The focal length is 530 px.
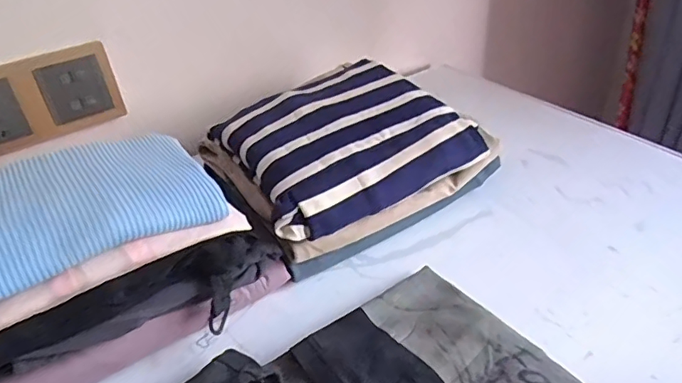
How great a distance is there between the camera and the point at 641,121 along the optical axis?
1.034 meters

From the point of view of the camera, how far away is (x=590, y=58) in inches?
53.41

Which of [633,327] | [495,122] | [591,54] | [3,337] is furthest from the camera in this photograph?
[591,54]

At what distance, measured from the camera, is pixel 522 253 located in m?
0.490

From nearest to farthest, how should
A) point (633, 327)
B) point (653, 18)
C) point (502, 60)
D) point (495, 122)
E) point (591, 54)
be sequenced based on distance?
point (633, 327) → point (495, 122) → point (653, 18) → point (591, 54) → point (502, 60)

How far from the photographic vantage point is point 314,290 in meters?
0.465

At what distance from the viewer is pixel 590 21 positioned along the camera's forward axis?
1.263m

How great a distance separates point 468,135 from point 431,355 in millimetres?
234

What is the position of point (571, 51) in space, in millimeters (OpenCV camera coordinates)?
(580, -352, 1346)

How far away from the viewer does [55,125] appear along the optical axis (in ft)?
1.881

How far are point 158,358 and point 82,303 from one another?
8.6 cm

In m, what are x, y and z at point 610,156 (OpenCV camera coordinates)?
(0.304, -0.039, 0.603)

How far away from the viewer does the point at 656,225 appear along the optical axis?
0.506 meters

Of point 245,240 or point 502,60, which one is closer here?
point 245,240

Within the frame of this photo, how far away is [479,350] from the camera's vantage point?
37.9 cm

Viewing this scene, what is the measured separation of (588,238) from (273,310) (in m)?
0.299

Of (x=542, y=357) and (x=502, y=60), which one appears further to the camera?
(x=502, y=60)

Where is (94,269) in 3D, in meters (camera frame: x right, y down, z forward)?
(-0.171, 0.054, 0.369)

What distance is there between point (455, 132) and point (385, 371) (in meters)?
0.255

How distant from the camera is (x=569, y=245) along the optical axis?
1.621 ft

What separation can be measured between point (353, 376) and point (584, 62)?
1273 mm

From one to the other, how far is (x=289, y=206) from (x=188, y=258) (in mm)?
88

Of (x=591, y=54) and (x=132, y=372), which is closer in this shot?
(x=132, y=372)
